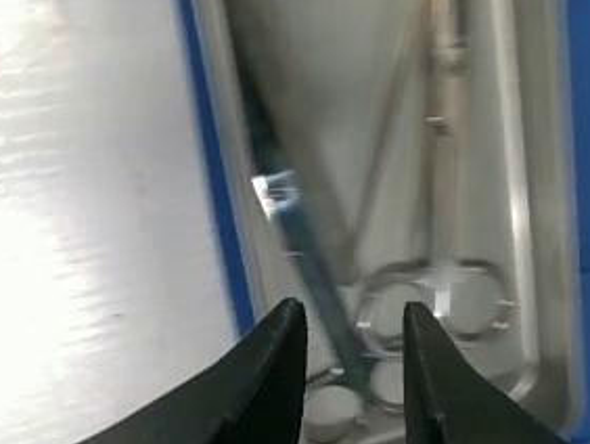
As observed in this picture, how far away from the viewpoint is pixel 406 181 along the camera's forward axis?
24.3cm

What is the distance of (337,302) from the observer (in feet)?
0.819

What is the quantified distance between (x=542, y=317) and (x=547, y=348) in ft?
0.034

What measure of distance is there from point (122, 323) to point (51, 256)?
0.091 feet

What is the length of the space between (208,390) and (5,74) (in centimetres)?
14.3

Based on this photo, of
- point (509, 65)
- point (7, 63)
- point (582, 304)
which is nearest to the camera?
point (7, 63)

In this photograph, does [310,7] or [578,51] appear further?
[578,51]

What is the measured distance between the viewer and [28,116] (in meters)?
0.220

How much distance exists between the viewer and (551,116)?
228 mm

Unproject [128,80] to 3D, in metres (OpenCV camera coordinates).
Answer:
(-0.043, -0.037, 0.222)

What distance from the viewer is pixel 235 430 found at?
0.295ft

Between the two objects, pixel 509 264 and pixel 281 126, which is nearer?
pixel 281 126

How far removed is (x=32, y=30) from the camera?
8.44 inches

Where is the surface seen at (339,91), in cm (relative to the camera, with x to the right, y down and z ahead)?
(1.3, -3.7, 23.1)

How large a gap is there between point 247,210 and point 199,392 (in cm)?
13.7

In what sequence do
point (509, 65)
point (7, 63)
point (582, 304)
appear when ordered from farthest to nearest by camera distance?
point (582, 304), point (509, 65), point (7, 63)

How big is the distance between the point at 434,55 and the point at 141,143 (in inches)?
3.38

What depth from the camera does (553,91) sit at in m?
0.225

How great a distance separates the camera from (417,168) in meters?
0.243

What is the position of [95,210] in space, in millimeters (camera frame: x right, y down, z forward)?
(-54, -3, 231)

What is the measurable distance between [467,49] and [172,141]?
3.47 inches

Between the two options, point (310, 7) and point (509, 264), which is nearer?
point (310, 7)

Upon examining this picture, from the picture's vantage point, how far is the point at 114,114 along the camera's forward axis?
0.224 m
